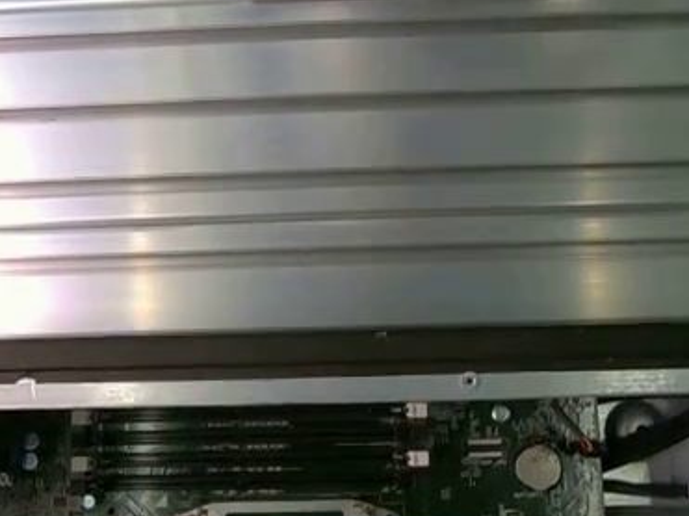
The estimated depth of the spot at <273, 455> from the camera is 0.326 m.
The z-distance from the camera to the spot at <457, 305> is 0.361 m.
The spot at <158, 47> lies at roughly 0.379 m from the camera.
Along the camera's viewing axis, the spot at <442, 75> is 0.375 m out.
